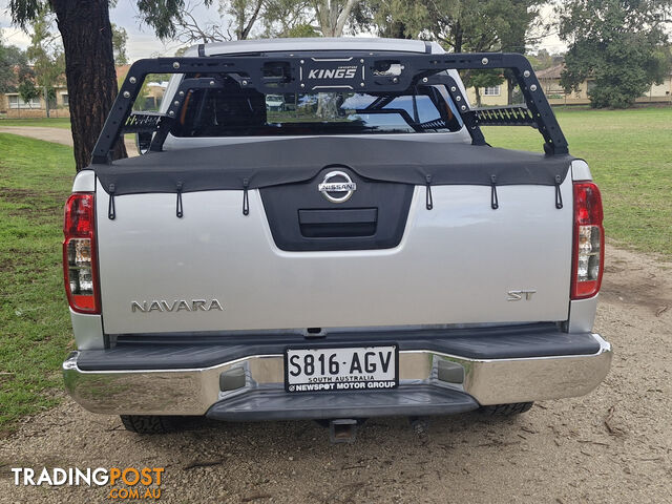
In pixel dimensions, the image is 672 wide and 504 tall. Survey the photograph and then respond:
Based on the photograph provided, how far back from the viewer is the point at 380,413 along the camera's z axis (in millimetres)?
2711

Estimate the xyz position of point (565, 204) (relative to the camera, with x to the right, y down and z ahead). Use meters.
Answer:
(0.91, -0.19, 2.76)

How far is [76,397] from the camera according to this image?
8.89 ft

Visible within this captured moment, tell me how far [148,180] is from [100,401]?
2.91ft

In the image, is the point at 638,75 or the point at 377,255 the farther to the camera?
the point at 638,75

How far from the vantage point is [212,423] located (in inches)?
147

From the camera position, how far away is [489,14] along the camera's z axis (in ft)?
175

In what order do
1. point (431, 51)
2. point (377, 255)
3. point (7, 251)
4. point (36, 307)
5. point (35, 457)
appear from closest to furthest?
point (377, 255) < point (35, 457) < point (431, 51) < point (36, 307) < point (7, 251)

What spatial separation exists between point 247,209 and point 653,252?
21.6 ft

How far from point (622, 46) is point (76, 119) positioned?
211ft

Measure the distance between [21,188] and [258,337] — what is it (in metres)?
13.3

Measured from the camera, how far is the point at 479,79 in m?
65.9

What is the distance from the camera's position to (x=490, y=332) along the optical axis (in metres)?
2.85

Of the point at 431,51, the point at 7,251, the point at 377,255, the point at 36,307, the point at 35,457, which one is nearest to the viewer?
the point at 377,255

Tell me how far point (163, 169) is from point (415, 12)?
3519 centimetres

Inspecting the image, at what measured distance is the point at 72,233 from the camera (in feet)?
8.84

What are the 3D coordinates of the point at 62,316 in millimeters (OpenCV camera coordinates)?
(-2273, 537, 5754)

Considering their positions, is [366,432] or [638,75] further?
[638,75]

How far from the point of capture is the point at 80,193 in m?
2.68

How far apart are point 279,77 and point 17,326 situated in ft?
12.0

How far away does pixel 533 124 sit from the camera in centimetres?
341

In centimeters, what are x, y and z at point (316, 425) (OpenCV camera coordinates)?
(-10, 93, 371)

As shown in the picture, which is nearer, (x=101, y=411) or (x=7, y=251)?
(x=101, y=411)
